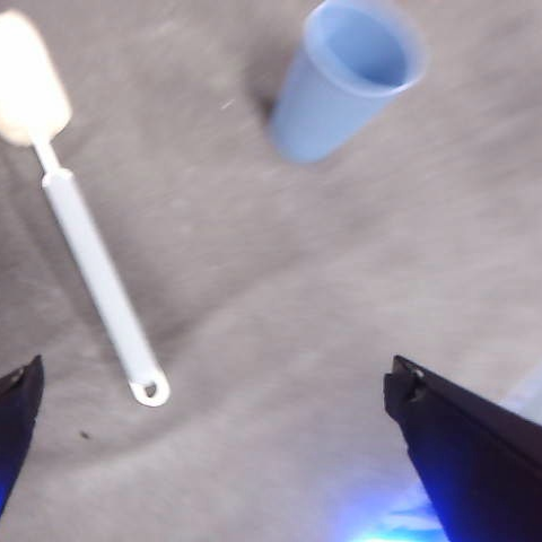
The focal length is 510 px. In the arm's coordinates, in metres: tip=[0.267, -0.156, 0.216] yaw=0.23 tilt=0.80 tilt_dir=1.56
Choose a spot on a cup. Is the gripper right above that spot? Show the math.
Cup: pixel (344, 79)
Where the gripper would land: (138, 447)
Gap right in the image ≈ 0.110 m
Gap up in the image ≈ 0.222 m
Image right, in the arm's axes = (cos(yaw), sin(yaw)) = (cos(0.23), sin(0.23)) = (0.974, 0.228)
Image up, in the arm's axes = (-sin(yaw), cos(yaw)) = (-0.228, 0.974)
Move = gap right × image right + gap up × image up = 0.110 × (0.974, 0.228) + 0.222 × (-0.228, 0.974) = (0.057, 0.241) m
New position = tip + move = (0.267, -0.156) + (0.057, 0.241) = (0.324, 0.085) m
Length of the move = √(0.057² + 0.241²) = 0.248 m
Lined up (within 0.02 m)? 0.248 ≥ 0.02, so no
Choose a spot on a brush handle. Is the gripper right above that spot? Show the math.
Brush handle: pixel (97, 283)
Where the gripper would land: (138, 447)
Gap right in the image ≈ -0.035 m
Gap up in the image ≈ 0.097 m
Image right, in the arm's axes = (cos(yaw), sin(yaw)) = (cos(0.23), sin(0.23)) = (0.974, 0.228)
Image up, in the arm's axes = (-sin(yaw), cos(yaw)) = (-0.228, 0.974)
Move = gap right × image right + gap up × image up = -0.035 × (0.974, 0.228) + 0.097 × (-0.228, 0.974) = (-0.056, 0.086) m
New position = tip + move = (0.267, -0.156) + (-0.056, 0.086) = (0.211, -0.070) m
Length of the move = √((-0.056)² + 0.086²) = 0.103 m
Lined up (within 0.02 m)? 0.103 ≥ 0.02, so no
